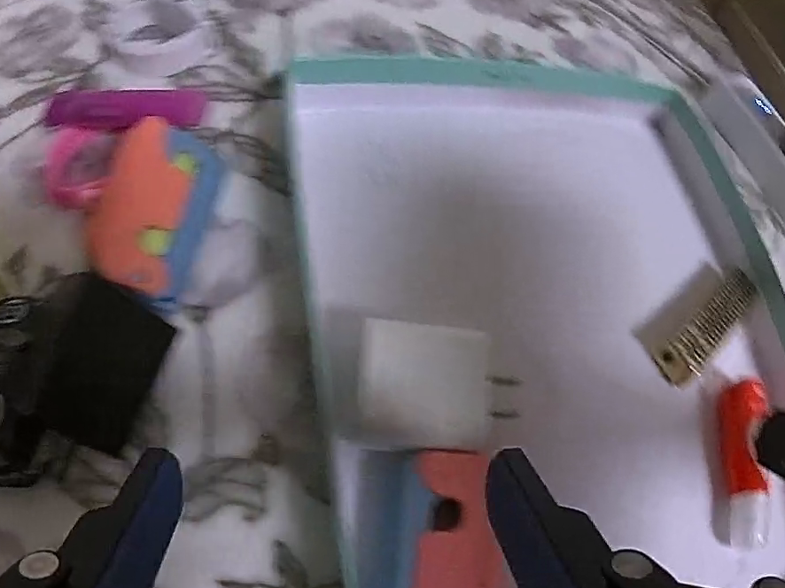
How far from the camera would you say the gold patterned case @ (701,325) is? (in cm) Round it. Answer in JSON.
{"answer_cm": 20}
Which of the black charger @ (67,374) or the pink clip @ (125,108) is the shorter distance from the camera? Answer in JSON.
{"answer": "black charger"}
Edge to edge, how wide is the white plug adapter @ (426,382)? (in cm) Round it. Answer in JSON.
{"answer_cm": 4}
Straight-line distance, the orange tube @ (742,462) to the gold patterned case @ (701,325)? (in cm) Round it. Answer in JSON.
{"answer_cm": 6}
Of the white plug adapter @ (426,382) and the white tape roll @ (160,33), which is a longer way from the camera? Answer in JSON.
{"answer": "white tape roll"}
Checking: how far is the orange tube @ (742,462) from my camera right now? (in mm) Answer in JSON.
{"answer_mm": 174}
